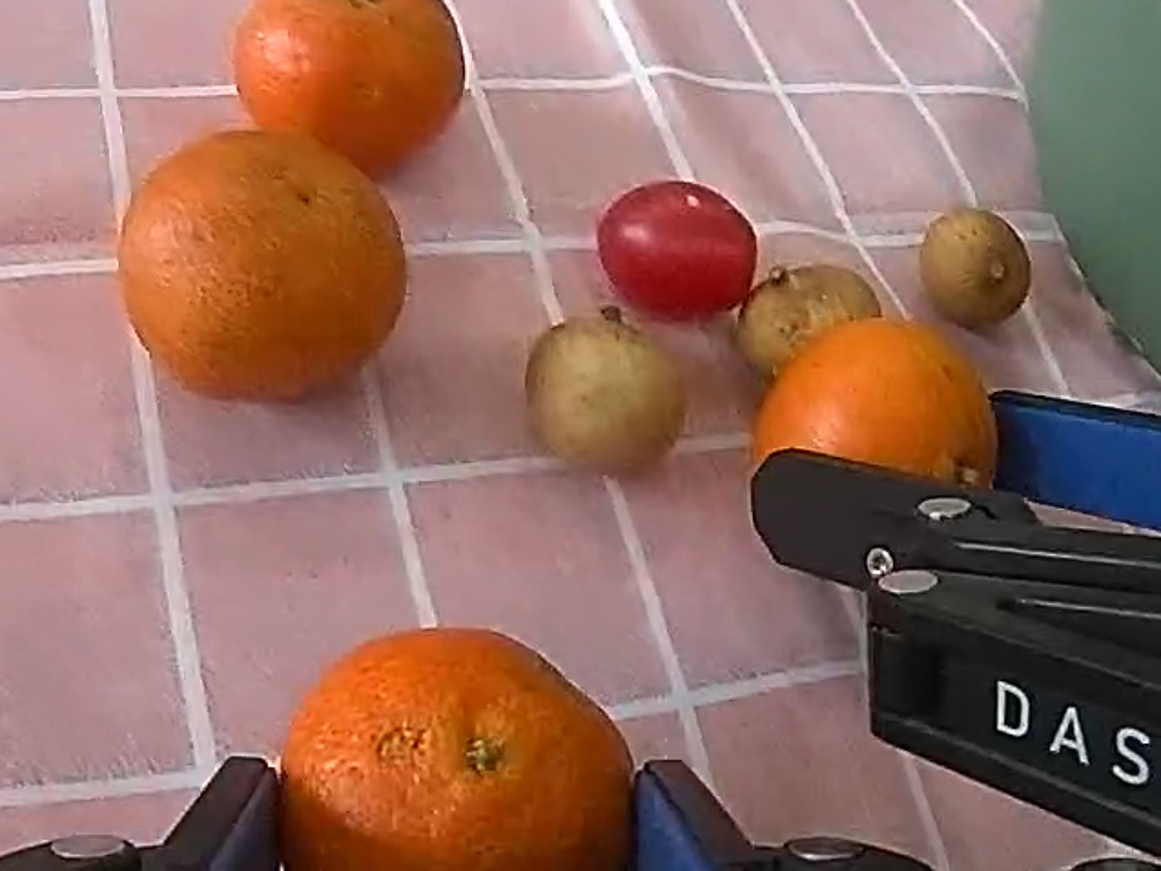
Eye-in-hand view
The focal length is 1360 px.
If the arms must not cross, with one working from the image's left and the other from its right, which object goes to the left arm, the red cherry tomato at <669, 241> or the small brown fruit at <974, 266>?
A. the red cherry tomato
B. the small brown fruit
A. the red cherry tomato
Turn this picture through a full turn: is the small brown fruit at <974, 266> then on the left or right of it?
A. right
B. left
A. right
